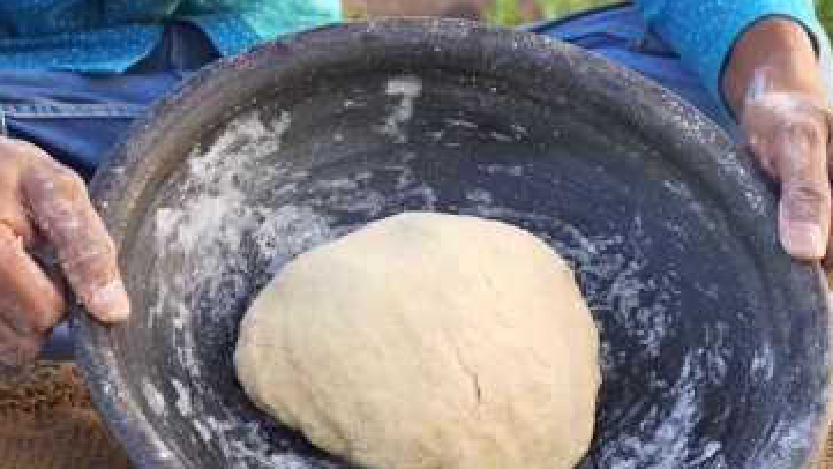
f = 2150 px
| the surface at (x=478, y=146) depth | 118 centimetres |
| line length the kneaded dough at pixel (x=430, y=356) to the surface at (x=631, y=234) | 14 centimetres |
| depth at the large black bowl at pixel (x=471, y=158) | 118 centimetres |
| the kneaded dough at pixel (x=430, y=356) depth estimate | 110 centimetres |
